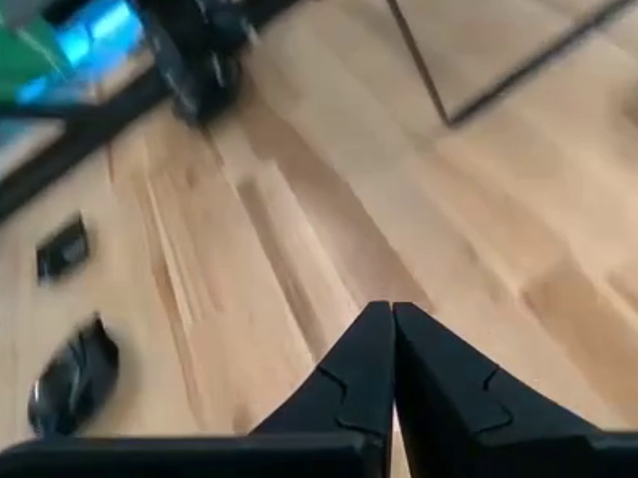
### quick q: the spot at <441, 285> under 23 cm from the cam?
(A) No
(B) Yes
(A) No

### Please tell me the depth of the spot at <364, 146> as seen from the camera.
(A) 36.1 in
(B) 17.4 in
(B) 17.4 in

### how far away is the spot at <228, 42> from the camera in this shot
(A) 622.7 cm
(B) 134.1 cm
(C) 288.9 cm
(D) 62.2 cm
(D) 62.2 cm

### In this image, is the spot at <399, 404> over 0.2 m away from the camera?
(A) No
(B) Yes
(A) No

